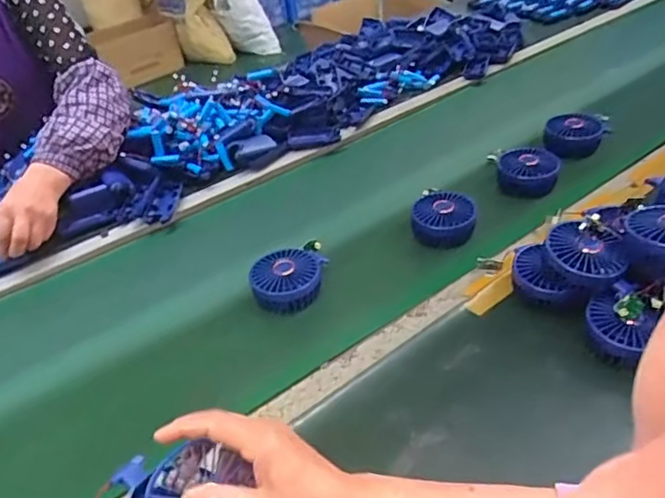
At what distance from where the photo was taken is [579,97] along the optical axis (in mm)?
1200

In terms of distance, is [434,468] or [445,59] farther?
[445,59]

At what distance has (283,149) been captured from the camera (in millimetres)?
1025

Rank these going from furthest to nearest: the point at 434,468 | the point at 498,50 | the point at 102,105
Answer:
the point at 498,50, the point at 102,105, the point at 434,468

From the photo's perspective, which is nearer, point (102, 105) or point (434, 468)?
point (434, 468)

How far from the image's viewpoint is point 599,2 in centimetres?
160.4

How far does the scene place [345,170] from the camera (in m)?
1.070

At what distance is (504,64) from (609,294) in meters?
0.823

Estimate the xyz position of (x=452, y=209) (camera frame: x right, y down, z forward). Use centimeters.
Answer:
(16.3, -5.4, 80.6)

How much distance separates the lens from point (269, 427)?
429 millimetres

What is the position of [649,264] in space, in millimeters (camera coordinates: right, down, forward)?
(336, 16, 625)

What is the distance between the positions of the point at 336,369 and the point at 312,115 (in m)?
0.588

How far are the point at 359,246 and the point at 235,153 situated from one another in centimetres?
29.6

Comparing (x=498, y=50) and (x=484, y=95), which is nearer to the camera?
(x=484, y=95)

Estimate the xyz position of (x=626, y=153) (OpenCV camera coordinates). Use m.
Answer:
(0.499, -0.163, 0.999)

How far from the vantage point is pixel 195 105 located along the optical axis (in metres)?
1.007

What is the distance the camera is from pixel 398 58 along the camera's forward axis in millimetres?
1243

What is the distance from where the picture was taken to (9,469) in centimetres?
62.0

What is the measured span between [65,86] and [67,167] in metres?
0.137

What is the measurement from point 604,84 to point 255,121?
75.3 centimetres

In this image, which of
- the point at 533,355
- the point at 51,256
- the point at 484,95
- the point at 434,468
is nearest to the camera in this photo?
the point at 434,468

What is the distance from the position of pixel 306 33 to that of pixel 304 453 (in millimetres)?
1478

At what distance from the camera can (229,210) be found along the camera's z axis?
3.153ft
